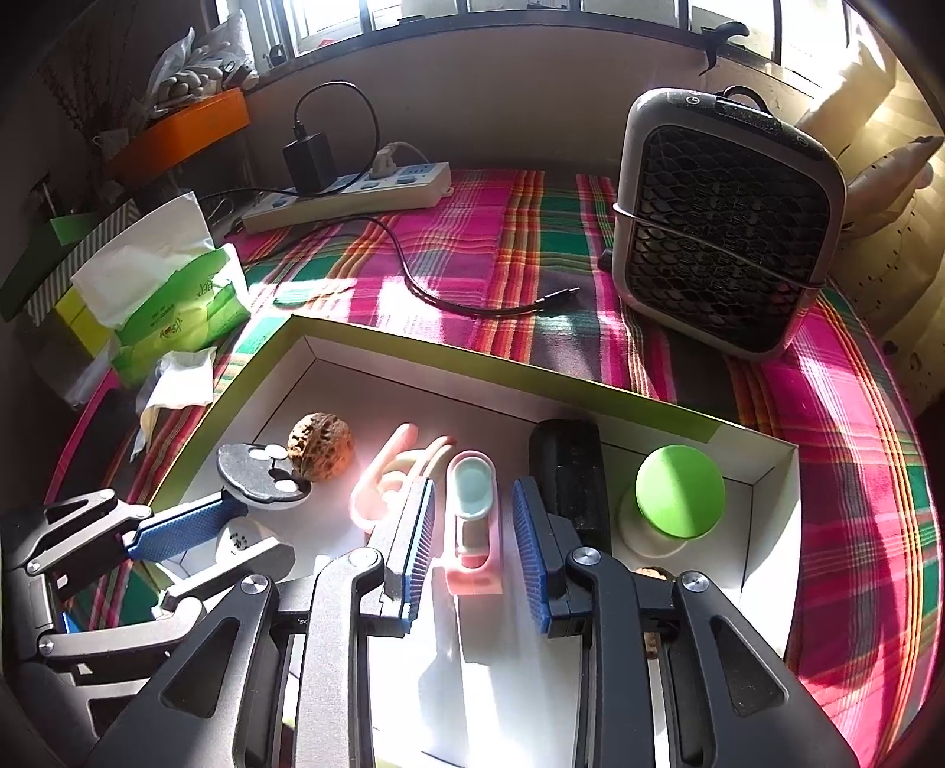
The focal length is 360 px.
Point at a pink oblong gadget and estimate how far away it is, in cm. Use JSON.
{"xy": [471, 558], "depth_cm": 10.6}
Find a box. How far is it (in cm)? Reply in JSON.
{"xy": [471, 689], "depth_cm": 9.5}
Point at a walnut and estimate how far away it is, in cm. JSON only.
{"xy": [319, 446], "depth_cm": 13.7}
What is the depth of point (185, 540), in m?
0.104
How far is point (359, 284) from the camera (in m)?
0.240
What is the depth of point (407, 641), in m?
0.108
